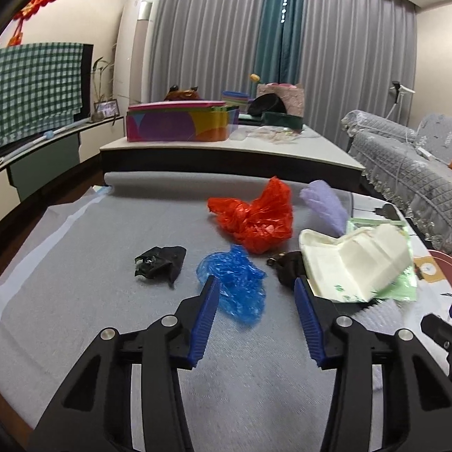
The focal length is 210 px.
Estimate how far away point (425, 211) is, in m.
0.721
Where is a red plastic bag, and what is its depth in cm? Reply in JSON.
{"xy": [262, 223], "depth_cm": 27.8}
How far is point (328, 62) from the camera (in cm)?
162.8
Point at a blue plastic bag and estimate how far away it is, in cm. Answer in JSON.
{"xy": [243, 294], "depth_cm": 20.0}
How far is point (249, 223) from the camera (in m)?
0.280
